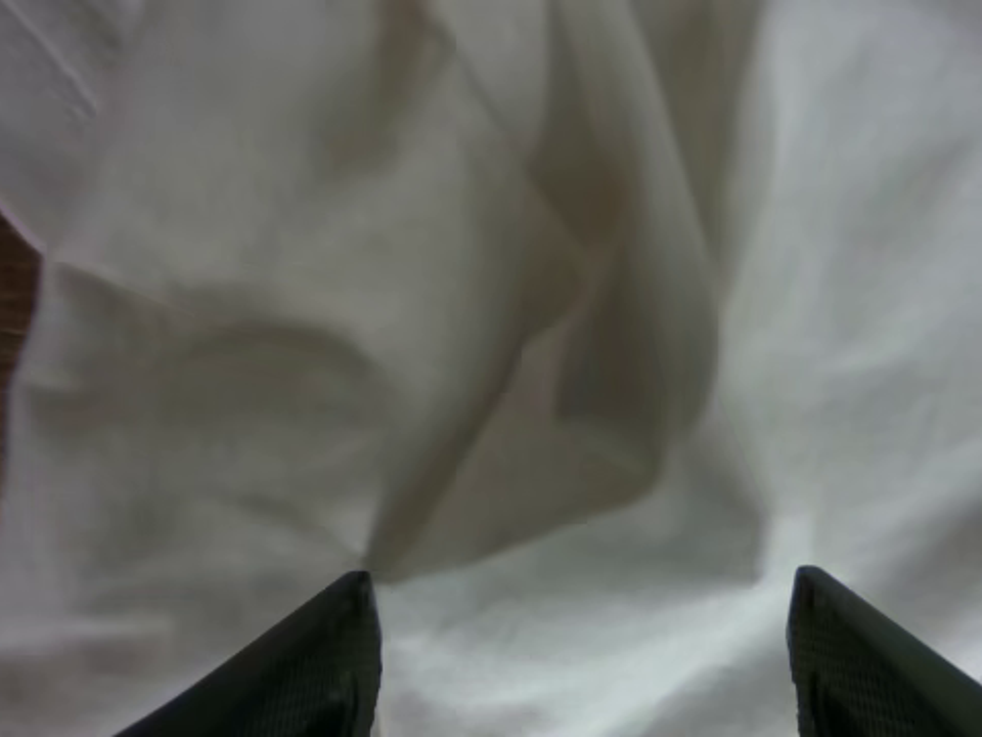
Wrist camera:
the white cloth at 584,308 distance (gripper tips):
4.3 cm
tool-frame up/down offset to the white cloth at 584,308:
up by 3.8 cm
